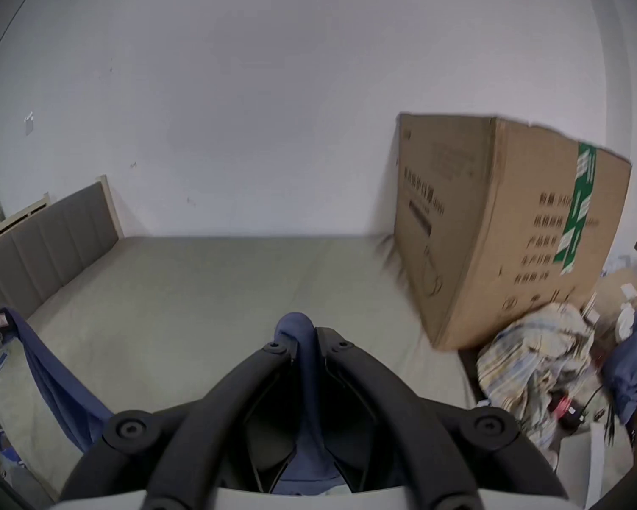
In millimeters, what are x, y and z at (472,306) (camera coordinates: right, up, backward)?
(311, -112, -423)

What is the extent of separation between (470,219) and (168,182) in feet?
3.852

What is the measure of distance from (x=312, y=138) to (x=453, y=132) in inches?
22.57

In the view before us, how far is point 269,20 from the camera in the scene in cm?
58.7

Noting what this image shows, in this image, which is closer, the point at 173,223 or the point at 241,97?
the point at 241,97

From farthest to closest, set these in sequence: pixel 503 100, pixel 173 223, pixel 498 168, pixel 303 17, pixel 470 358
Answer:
pixel 173 223 > pixel 503 100 > pixel 303 17 > pixel 470 358 > pixel 498 168

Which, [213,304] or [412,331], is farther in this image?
[213,304]

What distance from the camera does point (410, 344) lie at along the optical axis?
0.528 meters

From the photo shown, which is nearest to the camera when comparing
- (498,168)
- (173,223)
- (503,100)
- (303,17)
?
(498,168)

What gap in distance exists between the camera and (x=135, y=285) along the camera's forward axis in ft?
2.410

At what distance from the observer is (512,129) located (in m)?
0.246

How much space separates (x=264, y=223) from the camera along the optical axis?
1.037 m

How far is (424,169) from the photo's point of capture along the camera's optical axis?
0.587 m

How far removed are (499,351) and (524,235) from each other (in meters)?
0.242

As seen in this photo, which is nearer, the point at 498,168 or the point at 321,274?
the point at 498,168

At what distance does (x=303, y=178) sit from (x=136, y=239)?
0.976 metres

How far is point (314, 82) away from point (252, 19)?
0.371 metres

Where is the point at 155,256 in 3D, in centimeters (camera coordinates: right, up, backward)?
(-72.6, -2.4, -91.7)

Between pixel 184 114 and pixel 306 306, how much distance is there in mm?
911

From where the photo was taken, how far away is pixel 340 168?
2.922ft

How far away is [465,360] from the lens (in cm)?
46.4

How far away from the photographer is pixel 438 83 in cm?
67.3

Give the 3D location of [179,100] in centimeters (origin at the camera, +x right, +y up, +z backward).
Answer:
(-58.9, 63.6, -76.0)
